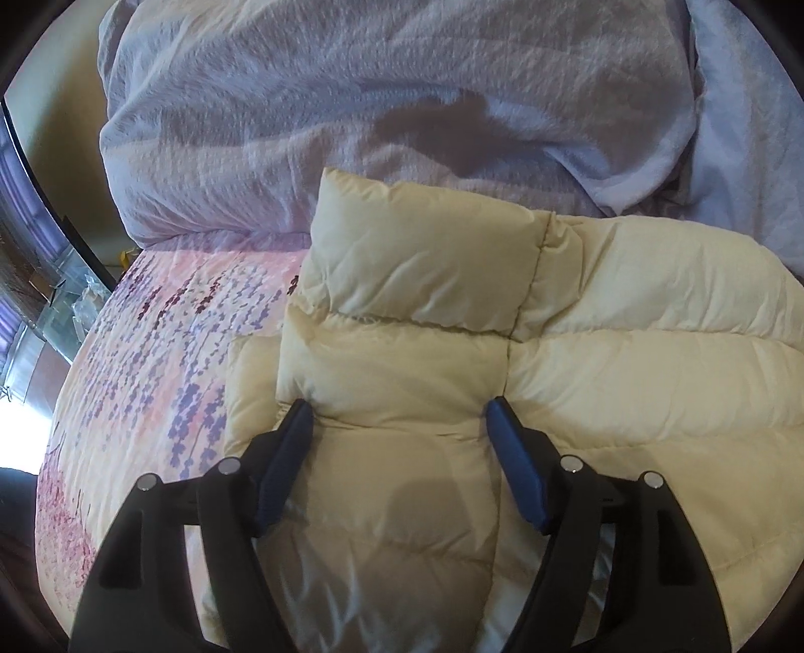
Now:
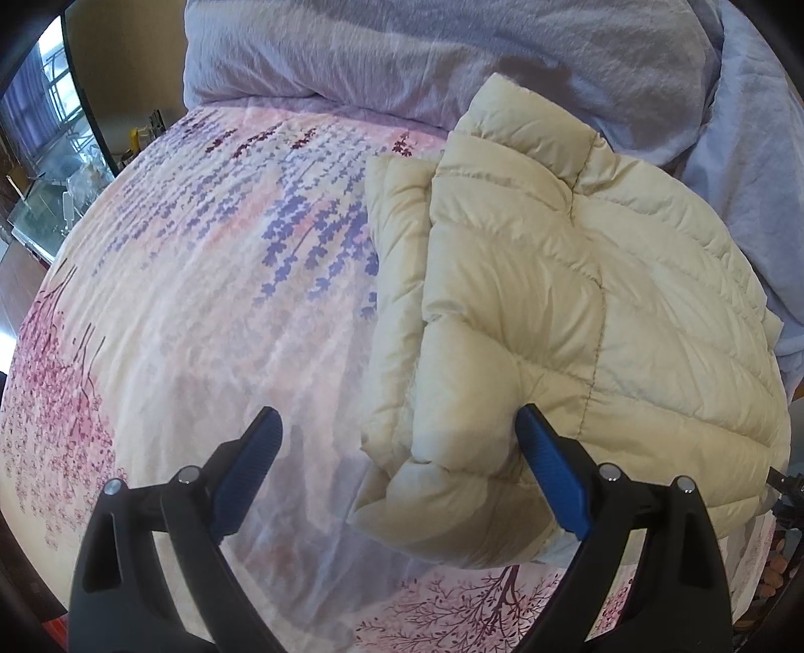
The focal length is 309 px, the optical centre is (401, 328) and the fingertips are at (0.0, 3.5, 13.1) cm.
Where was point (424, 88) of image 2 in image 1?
[301, 200]
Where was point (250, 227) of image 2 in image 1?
[162, 421]
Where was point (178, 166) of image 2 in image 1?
[120, 336]
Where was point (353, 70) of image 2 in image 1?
[228, 202]
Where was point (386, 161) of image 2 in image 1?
[238, 350]
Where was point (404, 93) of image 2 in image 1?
[287, 212]
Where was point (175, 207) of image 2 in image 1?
[117, 388]
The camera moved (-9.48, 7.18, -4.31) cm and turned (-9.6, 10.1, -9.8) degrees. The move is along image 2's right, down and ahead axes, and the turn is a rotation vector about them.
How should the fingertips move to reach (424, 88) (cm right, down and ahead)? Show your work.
In image 1: (301, 200)
Lens distortion: too large to triangulate
Depth ≈ 19.4 cm
Right of the camera ≈ 1.9 cm
Down from the camera ≈ -19.5 cm
From the fingertips = (right, down, depth) - fingertips = (1.9, -19.5, 19.4) - (0.0, 3.5, 13.1) = (1.9, -23.0, 6.3) cm
Would closing now pinch that exact spot? no
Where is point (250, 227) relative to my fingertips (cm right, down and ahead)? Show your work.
In image 1: (162, 421)
Lens distortion: too large to triangulate
Depth ≈ 17.0 cm
Right of the camera ≈ -9.4 cm
Down from the camera ≈ -6.3 cm
From the fingertips = (right, down, depth) - fingertips = (-9.4, -6.3, 17.0) - (0.0, 3.5, 13.1) = (-9.4, -9.8, 3.9) cm
Would closing now pinch that exact spot? no
